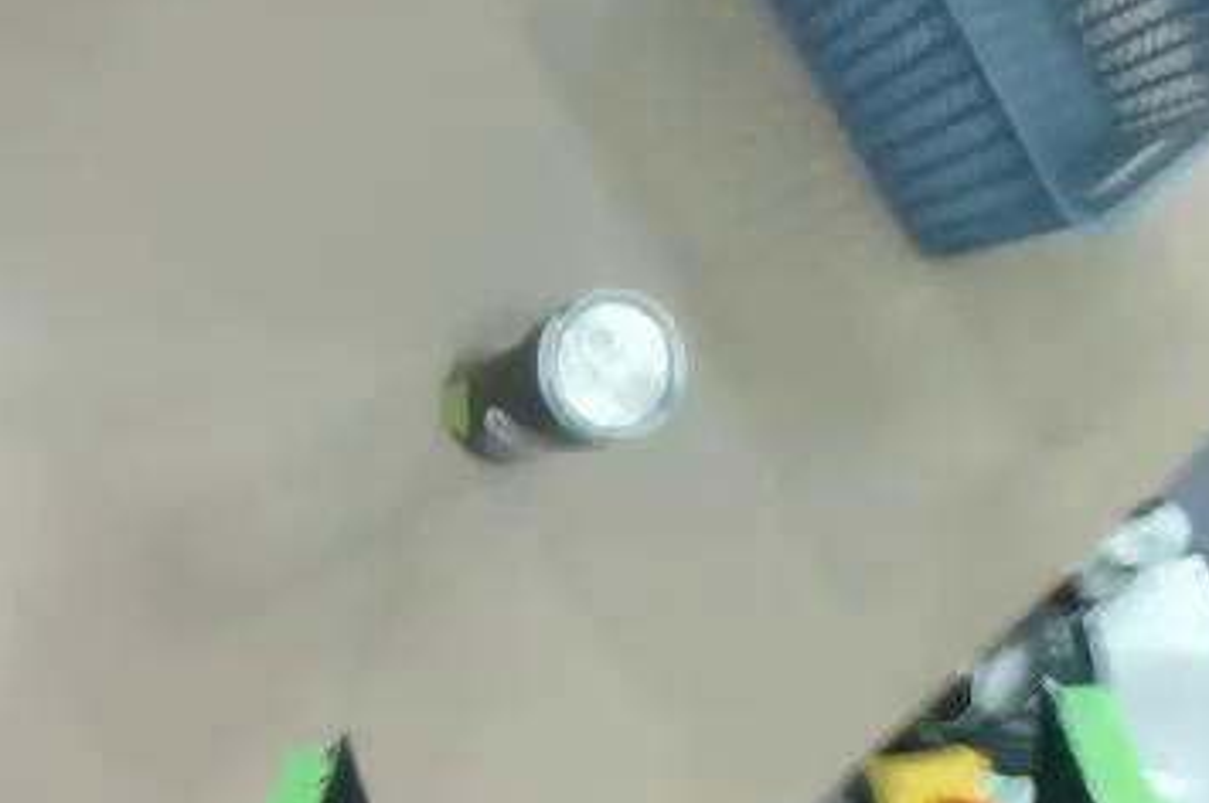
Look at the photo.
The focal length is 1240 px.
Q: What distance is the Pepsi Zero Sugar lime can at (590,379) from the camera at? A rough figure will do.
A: around 17 inches
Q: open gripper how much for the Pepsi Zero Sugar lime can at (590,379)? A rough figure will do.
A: around 2 inches
